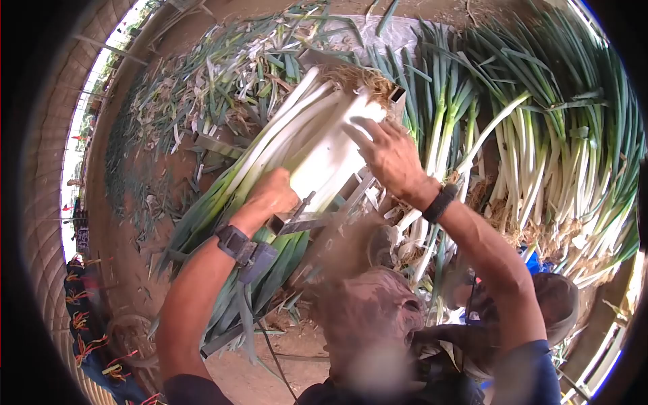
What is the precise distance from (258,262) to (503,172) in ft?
2.449

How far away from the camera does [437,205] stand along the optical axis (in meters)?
0.282

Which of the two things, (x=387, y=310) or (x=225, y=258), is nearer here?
(x=387, y=310)

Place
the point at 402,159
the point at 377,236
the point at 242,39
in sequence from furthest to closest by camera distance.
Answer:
the point at 242,39, the point at 377,236, the point at 402,159

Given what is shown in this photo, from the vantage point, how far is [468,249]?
0.852 feet

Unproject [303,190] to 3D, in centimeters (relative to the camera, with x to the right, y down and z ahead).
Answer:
(-6.4, -2.7, 37.5)

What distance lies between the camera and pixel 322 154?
36.2cm

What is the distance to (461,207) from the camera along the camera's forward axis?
0.270 metres

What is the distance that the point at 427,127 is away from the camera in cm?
63.4

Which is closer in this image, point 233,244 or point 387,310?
point 387,310

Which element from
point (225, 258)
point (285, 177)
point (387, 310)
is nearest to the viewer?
point (387, 310)

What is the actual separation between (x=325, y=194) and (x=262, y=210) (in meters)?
0.215

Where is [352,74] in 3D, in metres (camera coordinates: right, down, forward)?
(0.031, -0.295, 0.398)

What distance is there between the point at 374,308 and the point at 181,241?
20.76 inches

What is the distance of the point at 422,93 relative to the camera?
650 mm

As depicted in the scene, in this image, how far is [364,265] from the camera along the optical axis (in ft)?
2.257

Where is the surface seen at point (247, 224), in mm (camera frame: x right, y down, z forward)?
(-121, 25, 258)

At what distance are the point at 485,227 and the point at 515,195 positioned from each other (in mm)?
407

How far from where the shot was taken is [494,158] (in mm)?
561

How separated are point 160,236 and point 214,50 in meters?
1.297

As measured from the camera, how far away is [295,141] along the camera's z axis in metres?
0.496

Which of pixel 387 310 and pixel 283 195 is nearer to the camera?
pixel 387 310

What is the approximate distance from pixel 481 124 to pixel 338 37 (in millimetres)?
781
